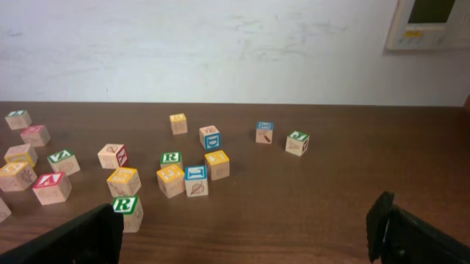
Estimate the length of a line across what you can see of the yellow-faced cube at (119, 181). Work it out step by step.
Actual span ≈ 4.1 cm
Edge pixels: (108, 183), (139, 180)
Span in pixels = √((139 - 108)² + (183 - 180)²) = 31 px
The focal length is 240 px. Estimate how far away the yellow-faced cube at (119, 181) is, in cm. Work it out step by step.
Depth = focal length × actual span / span in pixels = 240 × 4.1 / 31 = 31.7 cm
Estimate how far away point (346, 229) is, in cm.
28.9
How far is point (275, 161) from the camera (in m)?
0.409
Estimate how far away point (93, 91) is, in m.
0.624
